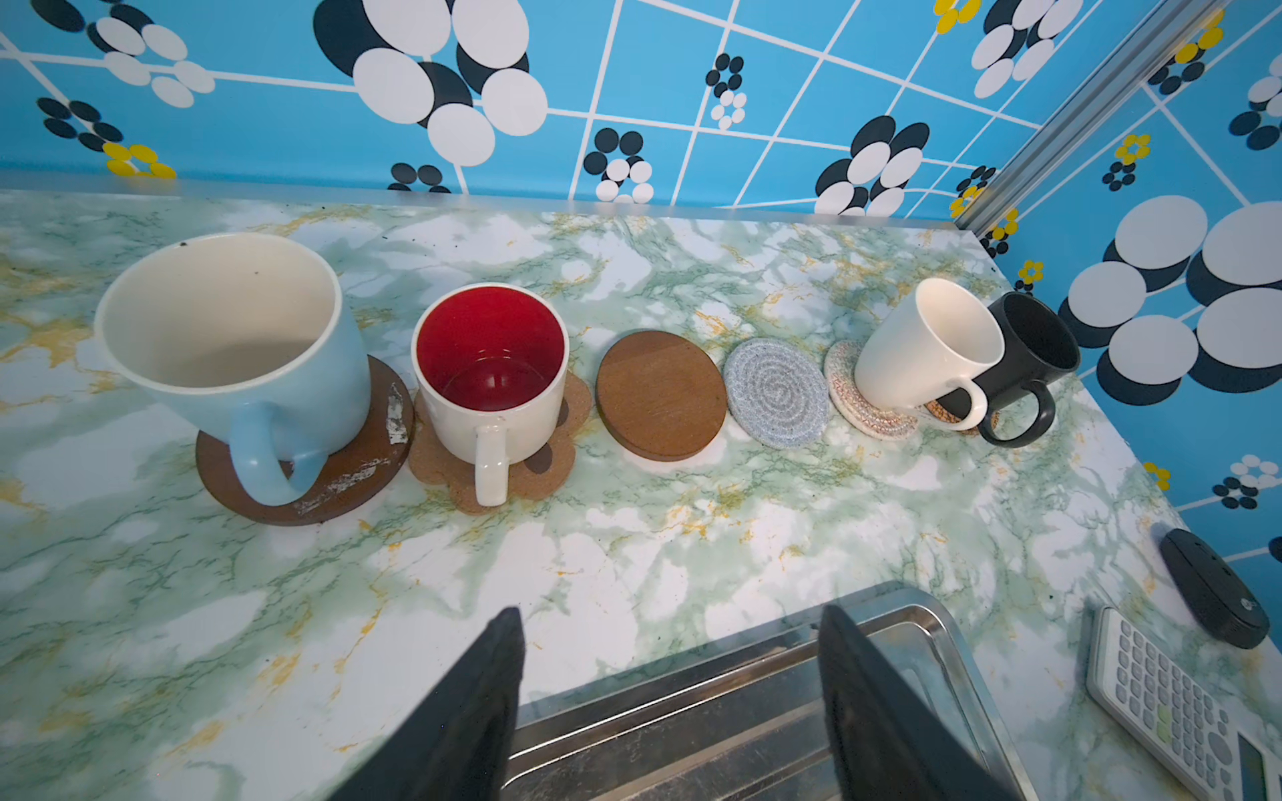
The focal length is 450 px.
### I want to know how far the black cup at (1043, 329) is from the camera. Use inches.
16.8in

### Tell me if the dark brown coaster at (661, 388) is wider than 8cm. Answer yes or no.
Yes

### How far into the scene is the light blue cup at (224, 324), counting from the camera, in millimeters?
235mm

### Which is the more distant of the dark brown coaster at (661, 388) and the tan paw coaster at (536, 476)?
The dark brown coaster

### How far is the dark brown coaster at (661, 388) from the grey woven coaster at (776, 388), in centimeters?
11.1cm

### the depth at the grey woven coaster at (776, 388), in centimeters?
41.0cm

